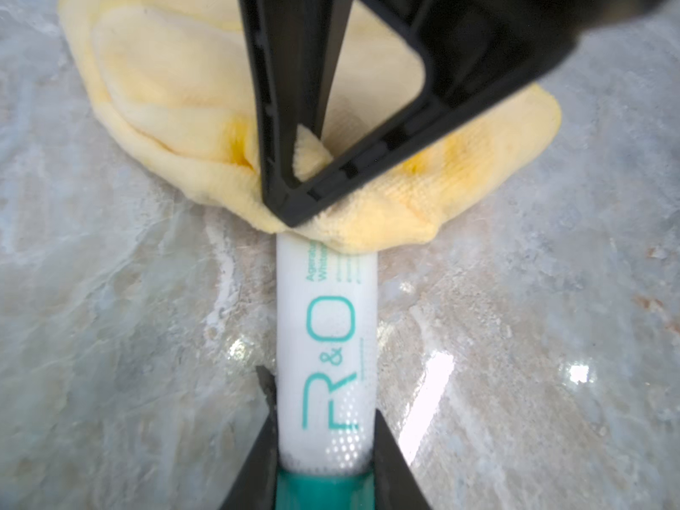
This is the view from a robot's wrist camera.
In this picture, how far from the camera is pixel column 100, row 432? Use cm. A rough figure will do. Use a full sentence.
Measured from the camera, pixel column 100, row 432 is 9 cm away.

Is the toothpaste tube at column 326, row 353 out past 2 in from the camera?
Yes

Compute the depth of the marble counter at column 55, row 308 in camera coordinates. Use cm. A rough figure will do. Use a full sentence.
In camera coordinates, the marble counter at column 55, row 308 has a depth of 10 cm.

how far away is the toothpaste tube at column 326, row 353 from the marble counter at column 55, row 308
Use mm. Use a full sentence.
Between the marble counter at column 55, row 308 and the toothpaste tube at column 326, row 353, the distance is 99 mm.

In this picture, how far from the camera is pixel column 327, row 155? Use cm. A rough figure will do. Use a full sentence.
From the viewpoint of this photo, pixel column 327, row 155 is 9 cm away.

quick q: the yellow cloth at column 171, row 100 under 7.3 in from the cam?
Yes

